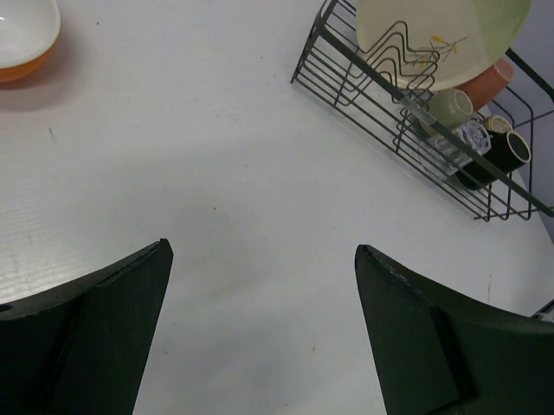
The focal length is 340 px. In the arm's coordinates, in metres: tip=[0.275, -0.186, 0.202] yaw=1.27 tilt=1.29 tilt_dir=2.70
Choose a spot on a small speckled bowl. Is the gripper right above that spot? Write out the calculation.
Small speckled bowl: at (29, 22)
Going straight down, the gripper lands at: (178, 297)
Error right in the image ≈ -0.164 m
Error up in the image ≈ 0.224 m
Image right, in the arm's axes = (cos(yaw), sin(yaw)) = (cos(1.27), sin(1.27)) = (0.296, 0.955)
Image up, in the arm's axes = (-sin(yaw), cos(yaw)) = (-0.955, 0.296)
Move = error right × image right + error up × image up = -0.164 × (0.296, 0.955) + 0.224 × (-0.955, 0.296) = (-0.262, -0.090) m
New position = tip + move = (0.275, -0.186) + (-0.262, -0.090) = (0.013, -0.276) m
Distance to move = √((-0.262)² + (-0.090)²) = 0.277 m
Lined up (within 0.02 m)? 0.277 ≥ 0.02, so no
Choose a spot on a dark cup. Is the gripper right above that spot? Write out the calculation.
Dark cup: at (508, 155)
Going straight down, the gripper lands at: (178, 297)
Error right in the image ≈ 0.388 m
Error up in the image ≈ 0.198 m
Image right, in the arm's axes = (cos(yaw), sin(yaw)) = (cos(1.27), sin(1.27)) = (0.296, 0.955)
Image up, in the arm's axes = (-sin(yaw), cos(yaw)) = (-0.955, 0.296)
Move = error right × image right + error up × image up = 0.388 × (0.296, 0.955) + 0.198 × (-0.955, 0.296) = (-0.074, 0.429) m
New position = tip + move = (0.275, -0.186) + (-0.074, 0.429) = (0.201, 0.243) m
Distance to move = √((-0.074)² + 0.429²) = 0.435 m
Lined up (within 0.02 m)? 0.435 ≥ 0.02, so no
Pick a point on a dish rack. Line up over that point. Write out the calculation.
Dish rack: at (333, 73)
Going straight down, the gripper lands at: (178, 297)
Error right in the image ≈ 0.180 m
Error up in the image ≈ 0.326 m
Image right, in the arm's axes = (cos(yaw), sin(yaw)) = (cos(1.27), sin(1.27)) = (0.296, 0.955)
Image up, in the arm's axes = (-sin(yaw), cos(yaw)) = (-0.955, 0.296)
Move = error right × image right + error up × image up = 0.180 × (0.296, 0.955) + 0.326 × (-0.955, 0.296) = (-0.258, 0.268) m
New position = tip + move = (0.275, -0.186) + (-0.258, 0.268) = (0.017, 0.082) m
Distance to move = √((-0.258)² + 0.268²) = 0.372 m
Lined up already (within 0.02 m)? 0.372 ≥ 0.02, so no
